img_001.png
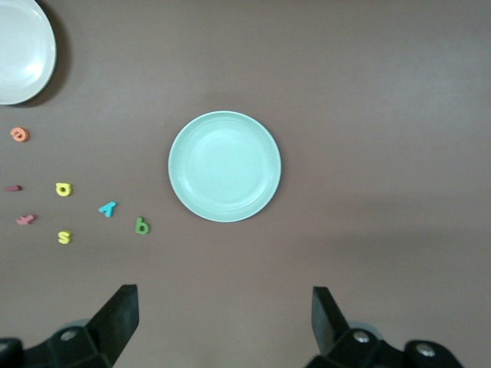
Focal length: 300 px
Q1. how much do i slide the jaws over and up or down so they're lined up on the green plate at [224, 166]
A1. 28 mm left / 50 mm up

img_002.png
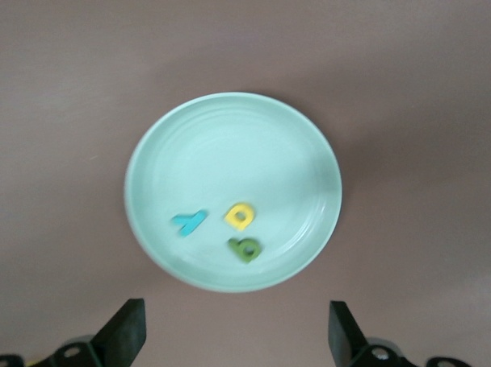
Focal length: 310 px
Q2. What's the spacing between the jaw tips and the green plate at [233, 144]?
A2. 166 mm

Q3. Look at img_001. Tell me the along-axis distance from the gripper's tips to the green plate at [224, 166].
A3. 390 mm

